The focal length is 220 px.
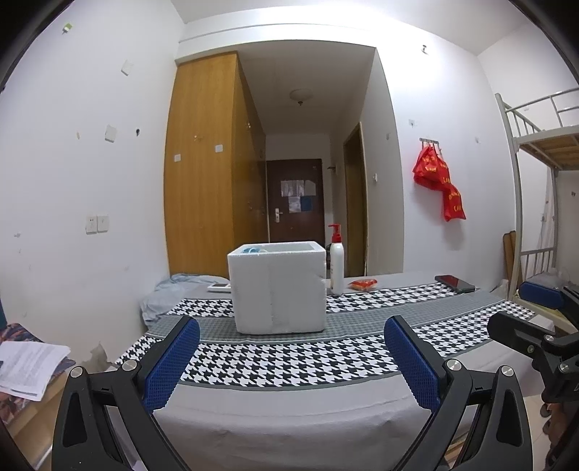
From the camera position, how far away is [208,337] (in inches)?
15.89

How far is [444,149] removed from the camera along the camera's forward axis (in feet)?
4.571

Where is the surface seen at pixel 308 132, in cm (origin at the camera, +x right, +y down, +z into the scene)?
(32.8, -227.1, 376.9)

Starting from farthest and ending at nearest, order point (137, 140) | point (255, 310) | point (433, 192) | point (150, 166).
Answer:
point (433, 192)
point (150, 166)
point (137, 140)
point (255, 310)

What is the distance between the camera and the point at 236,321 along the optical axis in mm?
412

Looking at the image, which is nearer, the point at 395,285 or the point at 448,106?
the point at 395,285

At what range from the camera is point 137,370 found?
60mm

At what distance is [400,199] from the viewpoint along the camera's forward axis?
1527mm

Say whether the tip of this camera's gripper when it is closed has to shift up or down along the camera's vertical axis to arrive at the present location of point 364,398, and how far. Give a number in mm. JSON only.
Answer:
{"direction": "down", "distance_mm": 151}

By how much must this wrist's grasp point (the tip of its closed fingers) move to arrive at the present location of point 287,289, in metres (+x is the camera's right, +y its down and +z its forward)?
(-0.006, 0.033, 0.271)

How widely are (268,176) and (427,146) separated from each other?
308.4 centimetres

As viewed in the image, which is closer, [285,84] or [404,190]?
[404,190]

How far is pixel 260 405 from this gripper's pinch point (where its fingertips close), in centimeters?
19.0

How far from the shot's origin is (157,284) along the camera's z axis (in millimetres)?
1440

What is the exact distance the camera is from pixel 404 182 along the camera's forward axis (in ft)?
4.750

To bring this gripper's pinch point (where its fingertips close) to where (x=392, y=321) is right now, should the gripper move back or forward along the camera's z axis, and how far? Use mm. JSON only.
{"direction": "back", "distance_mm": 29}

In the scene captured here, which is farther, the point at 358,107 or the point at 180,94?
the point at 358,107

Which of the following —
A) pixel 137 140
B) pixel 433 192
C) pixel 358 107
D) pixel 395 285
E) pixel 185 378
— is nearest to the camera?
pixel 185 378

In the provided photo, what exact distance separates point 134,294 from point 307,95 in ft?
9.308

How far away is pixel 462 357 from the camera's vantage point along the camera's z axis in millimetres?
252

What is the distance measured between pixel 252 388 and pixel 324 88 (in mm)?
2948

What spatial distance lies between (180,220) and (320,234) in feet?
9.620

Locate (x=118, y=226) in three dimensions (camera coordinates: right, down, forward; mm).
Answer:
(-1016, -154, 1020)

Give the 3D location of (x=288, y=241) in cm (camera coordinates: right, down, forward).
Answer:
(-5.4, -19.7, 416.9)

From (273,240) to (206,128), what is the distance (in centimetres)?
281.5

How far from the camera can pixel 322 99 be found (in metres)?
2.472

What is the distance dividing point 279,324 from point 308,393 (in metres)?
0.174
